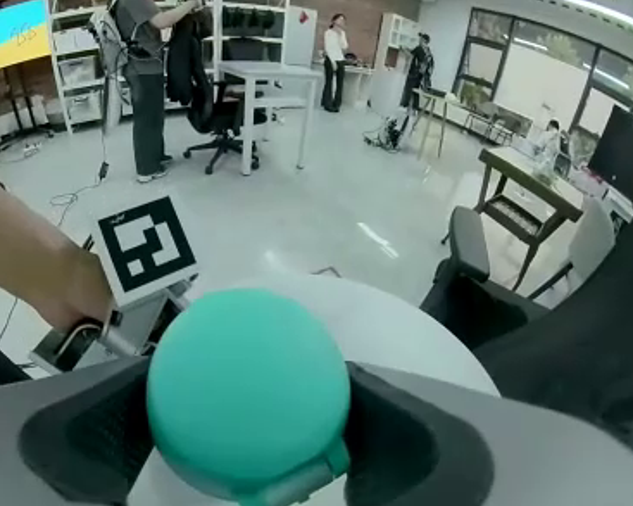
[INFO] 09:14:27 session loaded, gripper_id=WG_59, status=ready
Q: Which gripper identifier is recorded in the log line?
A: WG_59
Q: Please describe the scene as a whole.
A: The image presents a bright indoor workspace with a pale, glossy floor, tables, office chairs, shelving and large windows. Several people are visible in the background. In the foreground, dark gripper fingers hold a rounded teal object, and an arm is visible on the left near a black-and-white square marker.
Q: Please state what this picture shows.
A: The picture shows a wide-angle view from a gripper holding a rounded teal object above a white surface, with a bright room containing furniture and several people in the background.
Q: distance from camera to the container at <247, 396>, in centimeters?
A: Maybe 5.5cm.
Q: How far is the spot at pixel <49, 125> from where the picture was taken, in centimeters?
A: 206.9cm from the camera.
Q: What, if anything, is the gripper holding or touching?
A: A rounded teal object
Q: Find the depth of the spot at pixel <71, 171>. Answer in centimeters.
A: Approximately 152.3cm.
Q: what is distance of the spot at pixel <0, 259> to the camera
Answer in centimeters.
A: I'd estimate 8.9cm.
